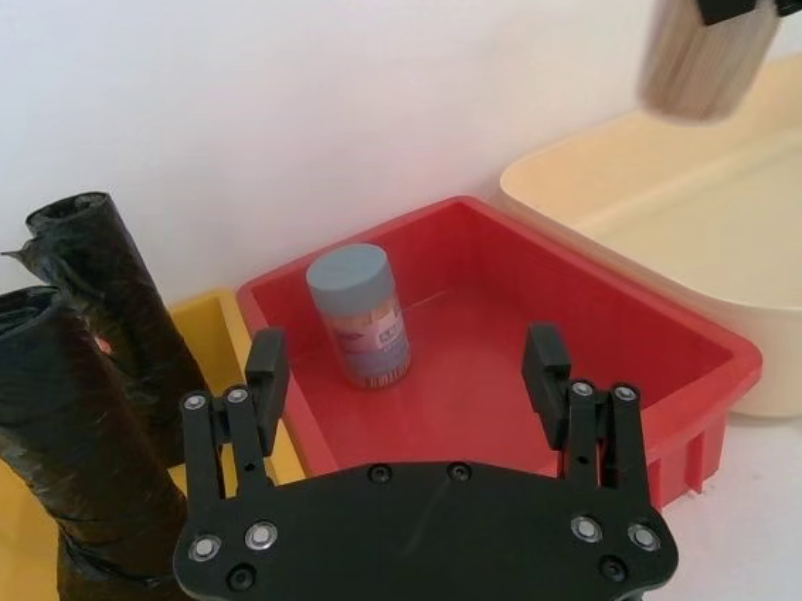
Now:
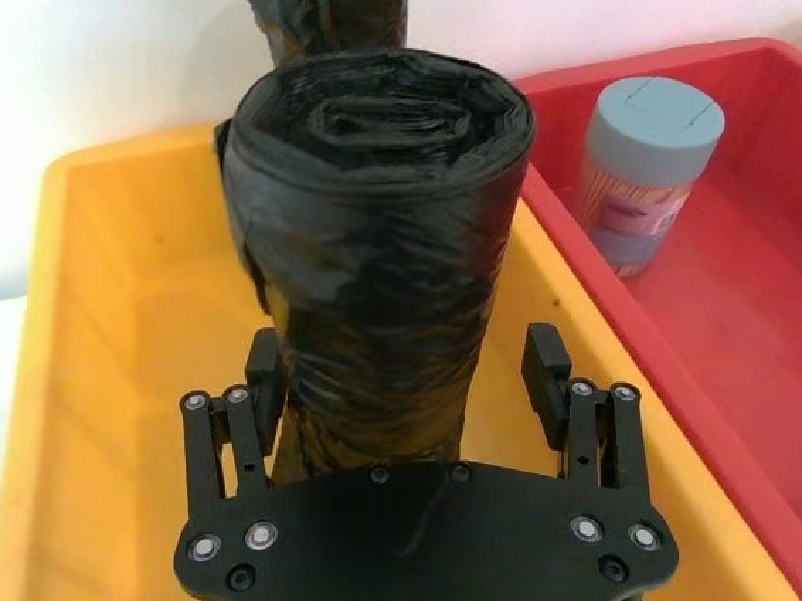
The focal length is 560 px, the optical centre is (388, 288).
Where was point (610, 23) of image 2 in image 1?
[333, 215]
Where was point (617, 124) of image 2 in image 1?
[314, 281]
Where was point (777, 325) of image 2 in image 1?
[498, 391]
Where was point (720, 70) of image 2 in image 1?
[427, 223]
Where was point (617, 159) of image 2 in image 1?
[324, 304]
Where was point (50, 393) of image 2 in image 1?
out of view
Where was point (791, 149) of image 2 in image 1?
[496, 262]
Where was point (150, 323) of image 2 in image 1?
[29, 506]
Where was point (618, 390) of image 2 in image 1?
on the gripper
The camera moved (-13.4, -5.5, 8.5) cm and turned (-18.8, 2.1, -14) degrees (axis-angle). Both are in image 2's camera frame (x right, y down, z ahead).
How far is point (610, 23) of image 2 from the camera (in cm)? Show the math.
Same point in image 1: (333, 215)
Lens distortion: small
Without the rotation = (333, 215) rotated by (18.8, -2.1, 14) degrees = (351, -2)
Parallax in x = 351 − 610 = -259 px
Pixels from centre = 351 − 388 = -37 px
Depth = (focal length × move right − pixels from centre × move ahead) / parallax = (560 × (-13.4) − (-37) × 8.5) / (-259) = (-7504 − (-314.5)) / (-259) = -7189.5 / (-259) = 27.8 cm
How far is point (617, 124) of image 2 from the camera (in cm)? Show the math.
Same point in image 1: (314, 281)
Lens distortion: small
Without the rotation = (314, 281) rotated by (18.8, -2.1, 14) degrees = (315, 69)
Parallax in x = 315 − 617 = -302 px
Pixels from centre = 315 − 388 = -73 px
Depth = (focal length × move right − pixels from centre × move ahead) / parallax = (560 × (-13.4) − (-73) × 8.5) / (-302) = (-7504 − (-620.5)) / (-302) = -6883.5 / (-302) = 22.8 cm
